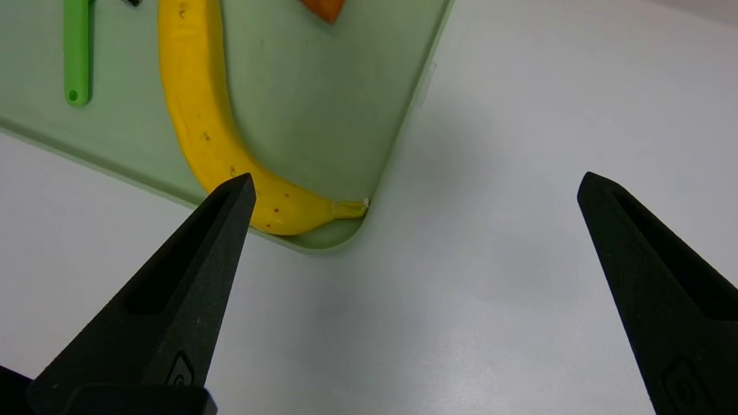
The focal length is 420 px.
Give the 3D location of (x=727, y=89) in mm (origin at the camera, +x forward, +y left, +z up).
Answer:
(251, -221, 73)

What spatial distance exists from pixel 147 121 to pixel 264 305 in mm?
141

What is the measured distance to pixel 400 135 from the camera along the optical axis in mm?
263

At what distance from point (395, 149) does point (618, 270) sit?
18.0 cm

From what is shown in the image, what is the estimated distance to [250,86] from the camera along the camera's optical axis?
27.2 centimetres

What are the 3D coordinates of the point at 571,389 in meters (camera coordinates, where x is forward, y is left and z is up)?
(0.247, -0.121, -0.109)

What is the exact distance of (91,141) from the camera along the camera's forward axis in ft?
0.912

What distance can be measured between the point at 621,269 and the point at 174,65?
239mm

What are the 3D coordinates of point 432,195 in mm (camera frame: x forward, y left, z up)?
(261, -40, 8)

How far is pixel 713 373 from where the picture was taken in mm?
66

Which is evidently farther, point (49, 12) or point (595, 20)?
point (49, 12)

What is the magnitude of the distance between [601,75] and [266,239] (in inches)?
9.22

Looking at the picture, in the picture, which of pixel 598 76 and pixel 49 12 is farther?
pixel 49 12

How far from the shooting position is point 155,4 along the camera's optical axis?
281 mm

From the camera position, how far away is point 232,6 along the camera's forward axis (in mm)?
277

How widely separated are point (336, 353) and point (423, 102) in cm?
16.6

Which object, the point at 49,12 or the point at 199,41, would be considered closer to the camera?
the point at 199,41

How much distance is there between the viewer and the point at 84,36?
274mm

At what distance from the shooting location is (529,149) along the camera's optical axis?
0.847ft

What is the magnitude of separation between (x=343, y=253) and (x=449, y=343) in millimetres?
85

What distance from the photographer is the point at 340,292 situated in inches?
10.31
